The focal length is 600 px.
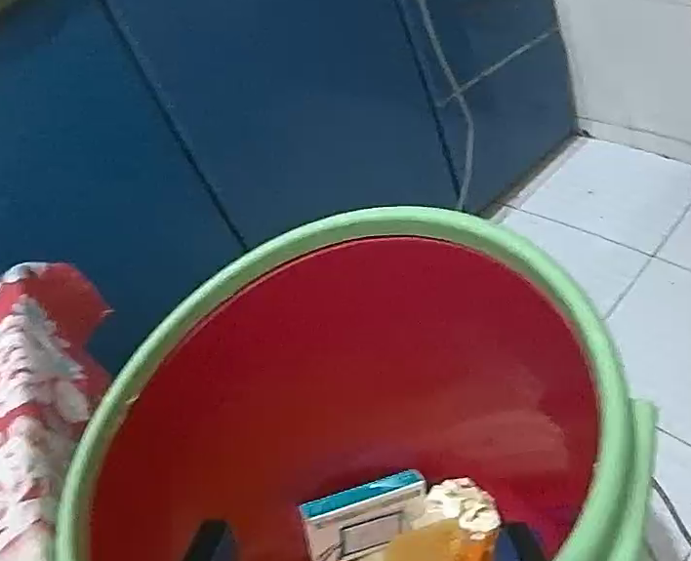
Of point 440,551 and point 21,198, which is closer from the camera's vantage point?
point 440,551

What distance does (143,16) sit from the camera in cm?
61.4

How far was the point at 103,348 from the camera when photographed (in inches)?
27.97

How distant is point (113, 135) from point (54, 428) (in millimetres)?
438

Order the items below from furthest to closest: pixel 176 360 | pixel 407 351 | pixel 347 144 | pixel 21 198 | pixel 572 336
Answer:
pixel 347 144 → pixel 21 198 → pixel 407 351 → pixel 176 360 → pixel 572 336

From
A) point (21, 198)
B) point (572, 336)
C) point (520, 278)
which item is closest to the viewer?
point (572, 336)

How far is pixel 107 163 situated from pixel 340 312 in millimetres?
443

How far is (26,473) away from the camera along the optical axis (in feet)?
0.802

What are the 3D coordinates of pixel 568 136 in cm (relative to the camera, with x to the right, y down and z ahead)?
(46.7, -32.1, 119.7)

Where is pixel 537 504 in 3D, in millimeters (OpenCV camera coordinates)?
(131, 150, 372)

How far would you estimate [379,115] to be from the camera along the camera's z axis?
2.865ft

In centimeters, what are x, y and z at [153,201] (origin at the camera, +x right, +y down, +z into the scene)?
(-23.0, -10.0, 69.8)

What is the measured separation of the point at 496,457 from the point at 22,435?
11.46 inches

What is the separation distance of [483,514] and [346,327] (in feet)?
0.568

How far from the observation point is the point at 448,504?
0.392 m

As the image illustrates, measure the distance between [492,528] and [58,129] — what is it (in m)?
0.582

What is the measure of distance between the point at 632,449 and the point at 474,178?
0.914 metres

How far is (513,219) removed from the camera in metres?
1.107

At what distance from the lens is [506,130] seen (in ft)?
3.488

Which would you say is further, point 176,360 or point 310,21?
point 310,21

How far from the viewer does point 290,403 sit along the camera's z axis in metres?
0.355

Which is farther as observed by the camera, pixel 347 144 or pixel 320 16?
pixel 347 144

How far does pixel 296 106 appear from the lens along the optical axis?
2.560ft
